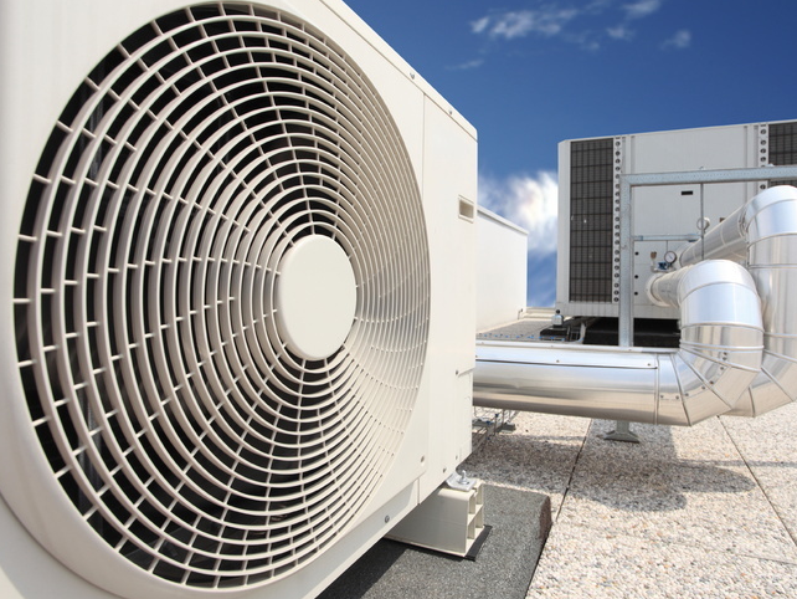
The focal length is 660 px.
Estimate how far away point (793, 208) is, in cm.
138.4
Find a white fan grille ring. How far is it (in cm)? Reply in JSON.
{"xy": [202, 296], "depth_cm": 53.5}
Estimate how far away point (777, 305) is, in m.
1.358
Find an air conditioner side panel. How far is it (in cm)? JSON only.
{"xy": [451, 291], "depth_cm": 95.6}
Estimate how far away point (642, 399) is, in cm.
140.4
